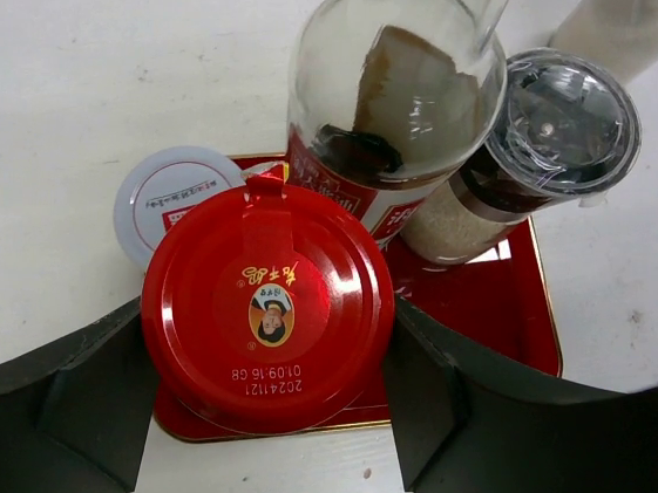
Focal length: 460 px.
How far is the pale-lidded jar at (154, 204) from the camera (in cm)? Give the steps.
Actual size ≈ 5.7 cm
Opposite edges: (117, 237), (216, 151)
Size in pixels = sqrt((216 - 117)^2 + (237 - 151)^2) = 131 px
Depth = focal length * actual size / size in pixels = 460 * 5.7 / 131 = 20.0 cm
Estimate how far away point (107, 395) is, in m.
0.101
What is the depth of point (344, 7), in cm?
12.2
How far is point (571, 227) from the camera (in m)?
0.305
